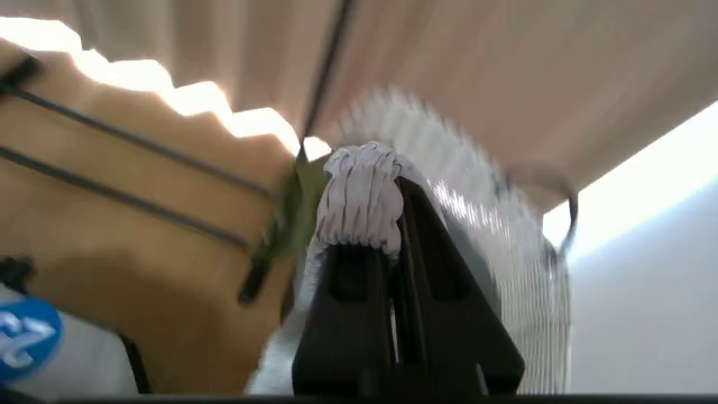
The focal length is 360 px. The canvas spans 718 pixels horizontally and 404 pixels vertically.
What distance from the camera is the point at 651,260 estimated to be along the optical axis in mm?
740

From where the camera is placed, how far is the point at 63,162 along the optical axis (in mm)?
764

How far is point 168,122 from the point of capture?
89.1 cm

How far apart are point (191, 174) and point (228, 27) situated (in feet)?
1.169

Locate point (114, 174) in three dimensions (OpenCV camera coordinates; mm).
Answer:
(-530, -58, 789)

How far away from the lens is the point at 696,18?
2.009 ft

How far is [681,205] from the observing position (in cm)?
72.0

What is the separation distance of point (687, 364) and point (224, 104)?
112.7 cm

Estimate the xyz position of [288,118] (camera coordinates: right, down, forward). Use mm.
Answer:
(-187, -230, 1012)

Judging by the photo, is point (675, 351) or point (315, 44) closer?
point (675, 351)

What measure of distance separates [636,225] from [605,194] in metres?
0.111

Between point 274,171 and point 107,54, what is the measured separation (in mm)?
515

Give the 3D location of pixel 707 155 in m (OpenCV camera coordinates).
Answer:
(0.688, -0.089, 0.700)

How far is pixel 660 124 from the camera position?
0.757 m

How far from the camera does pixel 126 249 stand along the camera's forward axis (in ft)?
2.368

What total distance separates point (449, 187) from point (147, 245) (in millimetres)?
611

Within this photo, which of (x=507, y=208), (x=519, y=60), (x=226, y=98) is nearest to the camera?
(x=507, y=208)

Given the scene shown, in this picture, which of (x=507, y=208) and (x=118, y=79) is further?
(x=118, y=79)

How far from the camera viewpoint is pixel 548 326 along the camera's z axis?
495 mm

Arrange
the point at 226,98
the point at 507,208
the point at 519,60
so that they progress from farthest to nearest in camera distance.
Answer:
1. the point at 226,98
2. the point at 519,60
3. the point at 507,208

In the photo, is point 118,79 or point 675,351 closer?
point 675,351

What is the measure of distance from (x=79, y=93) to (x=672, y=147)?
1338 mm

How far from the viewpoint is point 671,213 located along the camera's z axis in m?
0.733
